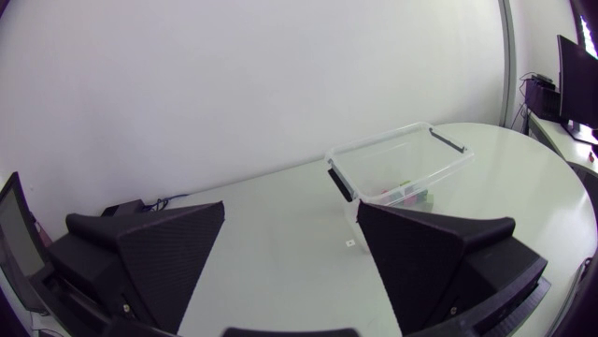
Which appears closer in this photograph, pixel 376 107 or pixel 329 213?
pixel 329 213

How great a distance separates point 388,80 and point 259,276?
0.738m

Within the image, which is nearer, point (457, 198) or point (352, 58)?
point (457, 198)

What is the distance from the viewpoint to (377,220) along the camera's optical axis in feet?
0.292

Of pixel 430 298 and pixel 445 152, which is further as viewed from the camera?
pixel 445 152

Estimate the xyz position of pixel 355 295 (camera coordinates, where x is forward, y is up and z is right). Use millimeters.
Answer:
(309, -259, 119)

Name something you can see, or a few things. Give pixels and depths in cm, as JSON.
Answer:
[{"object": "container", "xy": [402, 168], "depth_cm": 49.4}]

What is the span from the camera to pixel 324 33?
1.921ft

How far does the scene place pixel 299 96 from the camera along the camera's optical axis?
0.662 m

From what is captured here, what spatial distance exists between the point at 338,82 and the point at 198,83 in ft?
1.477

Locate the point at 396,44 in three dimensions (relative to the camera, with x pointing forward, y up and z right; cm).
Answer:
(63.2, 39.5, 38.9)

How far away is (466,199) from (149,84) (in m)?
0.993

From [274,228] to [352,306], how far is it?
10.93 inches

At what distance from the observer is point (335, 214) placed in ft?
1.661

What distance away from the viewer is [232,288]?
0.368 meters

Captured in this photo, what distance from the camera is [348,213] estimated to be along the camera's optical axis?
49.8 centimetres

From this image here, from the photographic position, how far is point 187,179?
0.712 metres

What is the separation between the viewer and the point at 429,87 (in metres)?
0.729
